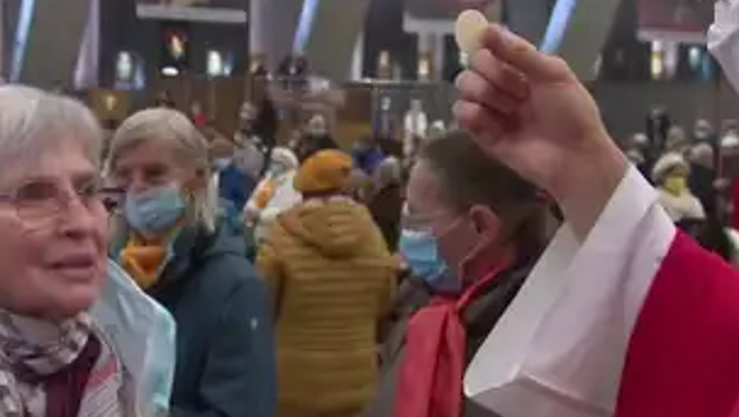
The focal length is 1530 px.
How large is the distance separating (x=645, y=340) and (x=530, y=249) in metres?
1.48

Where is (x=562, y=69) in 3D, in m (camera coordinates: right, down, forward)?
(0.20, -0.15, 1.62)

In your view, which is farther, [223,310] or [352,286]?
[352,286]

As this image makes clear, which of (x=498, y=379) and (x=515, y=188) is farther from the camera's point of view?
(x=515, y=188)

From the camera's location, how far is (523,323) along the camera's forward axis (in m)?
1.66

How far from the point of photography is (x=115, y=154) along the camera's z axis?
4420mm

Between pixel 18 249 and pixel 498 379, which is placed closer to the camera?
pixel 498 379

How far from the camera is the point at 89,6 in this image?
18762 millimetres

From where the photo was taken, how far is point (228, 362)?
3808 millimetres

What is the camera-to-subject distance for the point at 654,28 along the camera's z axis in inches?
766

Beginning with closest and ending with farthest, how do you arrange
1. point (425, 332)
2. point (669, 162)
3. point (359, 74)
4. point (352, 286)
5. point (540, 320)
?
1. point (540, 320)
2. point (425, 332)
3. point (352, 286)
4. point (669, 162)
5. point (359, 74)

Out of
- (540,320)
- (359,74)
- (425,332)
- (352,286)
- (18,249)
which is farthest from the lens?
(359,74)

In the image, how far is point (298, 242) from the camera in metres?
6.03

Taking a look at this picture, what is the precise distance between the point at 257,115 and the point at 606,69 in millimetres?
9722

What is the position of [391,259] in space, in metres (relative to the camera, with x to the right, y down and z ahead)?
(0.09, 0.21, 6.35)

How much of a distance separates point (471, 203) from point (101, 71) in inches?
699

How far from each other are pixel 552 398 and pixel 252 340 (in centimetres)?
227

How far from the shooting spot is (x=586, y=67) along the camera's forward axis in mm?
22432

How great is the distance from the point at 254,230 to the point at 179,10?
8155 millimetres

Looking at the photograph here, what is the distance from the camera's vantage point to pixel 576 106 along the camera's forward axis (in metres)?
1.63

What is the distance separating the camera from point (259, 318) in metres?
3.91

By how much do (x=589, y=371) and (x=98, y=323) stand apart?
95cm

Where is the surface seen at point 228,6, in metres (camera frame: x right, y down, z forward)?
(-1.59, -2.28, 17.32)
